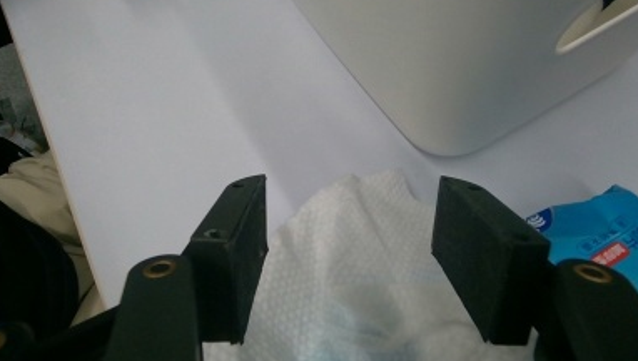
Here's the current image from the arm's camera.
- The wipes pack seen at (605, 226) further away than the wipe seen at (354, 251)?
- no
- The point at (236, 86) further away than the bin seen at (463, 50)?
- yes
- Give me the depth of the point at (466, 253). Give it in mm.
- 84 millimetres
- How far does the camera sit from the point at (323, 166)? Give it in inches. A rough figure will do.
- 10 inches
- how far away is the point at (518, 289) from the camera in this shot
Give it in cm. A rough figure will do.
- 7 centimetres
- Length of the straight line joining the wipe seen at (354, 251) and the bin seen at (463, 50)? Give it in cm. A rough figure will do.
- 13 centimetres
